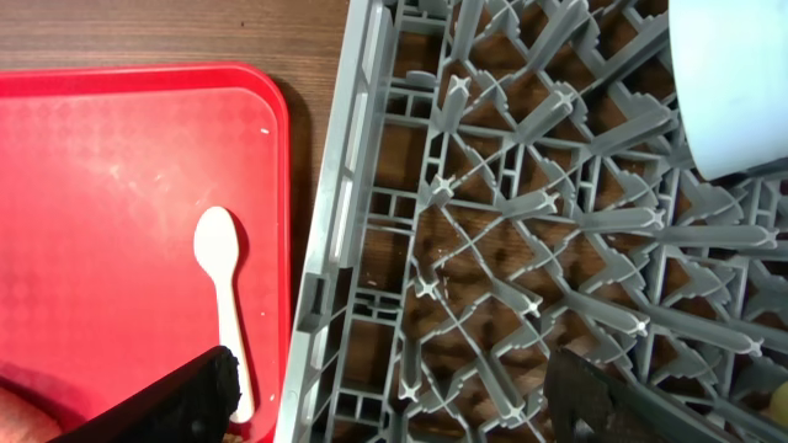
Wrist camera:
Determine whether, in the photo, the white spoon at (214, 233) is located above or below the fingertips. above
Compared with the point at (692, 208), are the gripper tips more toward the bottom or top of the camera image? bottom
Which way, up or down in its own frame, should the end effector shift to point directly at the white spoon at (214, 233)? down
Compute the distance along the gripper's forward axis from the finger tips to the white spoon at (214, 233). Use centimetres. 19.3 cm
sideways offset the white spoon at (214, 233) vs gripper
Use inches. 5.2 in left
